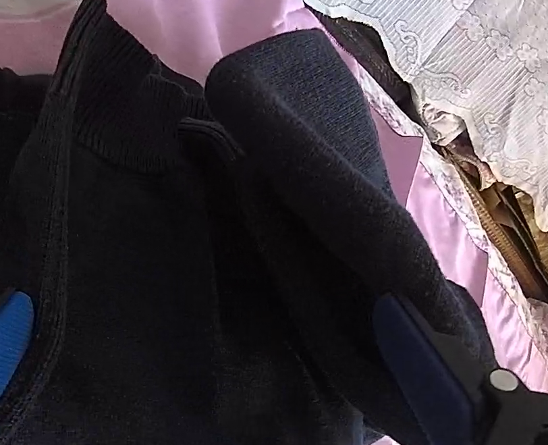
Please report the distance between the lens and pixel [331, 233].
~11.7 cm
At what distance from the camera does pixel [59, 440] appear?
~9.5 cm
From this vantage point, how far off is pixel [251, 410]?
~14.0 cm
